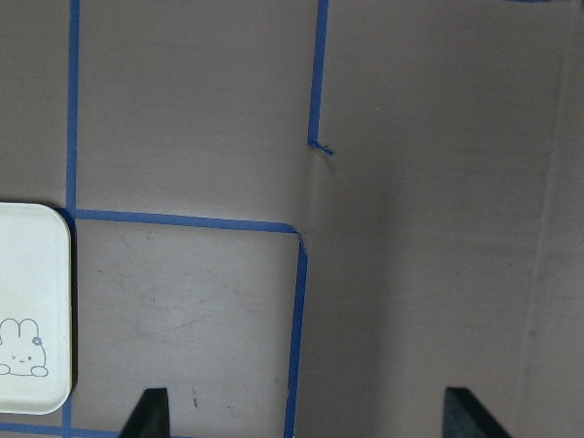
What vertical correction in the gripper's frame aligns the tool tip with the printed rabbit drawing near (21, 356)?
10.8 cm down
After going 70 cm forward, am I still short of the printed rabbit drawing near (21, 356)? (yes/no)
No
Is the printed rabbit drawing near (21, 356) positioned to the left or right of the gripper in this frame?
left
